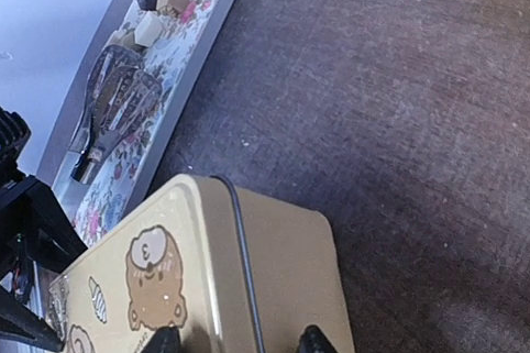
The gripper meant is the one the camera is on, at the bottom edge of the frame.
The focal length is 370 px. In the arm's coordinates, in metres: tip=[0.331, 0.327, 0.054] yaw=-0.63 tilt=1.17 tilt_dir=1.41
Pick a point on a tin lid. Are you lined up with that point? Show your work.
Tin lid: pixel (167, 267)
Going straight down, the gripper lands at: (239, 343)
Gap right in the picture ≈ -0.015 m
Gap up in the picture ≈ 0.022 m
Picture right, in the arm's axes = (cos(yaw), sin(yaw)) = (cos(-0.63), sin(-0.63)) = (0.808, -0.589)
Picture up, in the arm's axes = (-sin(yaw), cos(yaw)) = (0.589, 0.808)
Move = gap right × picture right + gap up × picture up = -0.015 × (0.808, -0.589) + 0.022 × (0.589, 0.808) = (0.001, 0.027) m
New position = tip + move = (0.331, 0.327) + (0.001, 0.027) = (0.332, 0.354) m
Length of the move = √(0.001² + 0.027²) = 0.027 m
Lined up (within 0.02 m)? 0.027 ≥ 0.02, so no
